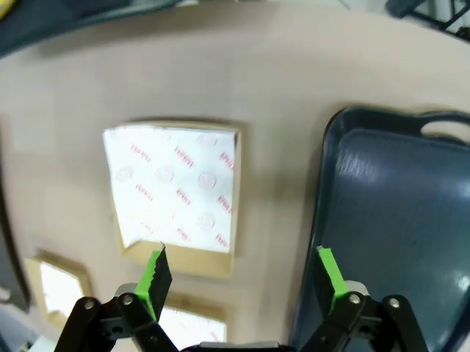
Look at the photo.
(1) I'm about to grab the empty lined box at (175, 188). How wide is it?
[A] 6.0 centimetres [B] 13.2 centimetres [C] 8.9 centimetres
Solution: [B]
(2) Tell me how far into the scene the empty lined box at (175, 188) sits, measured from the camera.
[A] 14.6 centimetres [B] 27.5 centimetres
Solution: [B]
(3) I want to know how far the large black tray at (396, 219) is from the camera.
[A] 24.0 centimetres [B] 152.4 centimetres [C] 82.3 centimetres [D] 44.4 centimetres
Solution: [A]
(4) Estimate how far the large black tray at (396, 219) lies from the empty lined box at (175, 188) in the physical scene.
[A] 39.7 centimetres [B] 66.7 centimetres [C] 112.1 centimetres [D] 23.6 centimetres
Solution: [D]
